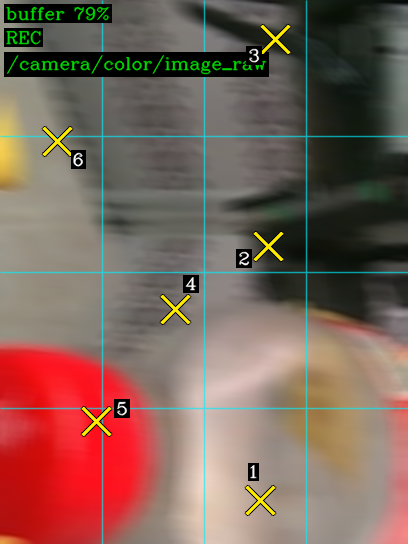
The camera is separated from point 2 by 262 millimeters.
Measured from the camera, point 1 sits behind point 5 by 36 millimeters.
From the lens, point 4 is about 888 millimeters away.
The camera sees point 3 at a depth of 281 millimeters.
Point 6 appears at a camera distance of 854 millimeters.
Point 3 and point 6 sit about 600 millimeters from each other.
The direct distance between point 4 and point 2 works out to 630 millimeters.
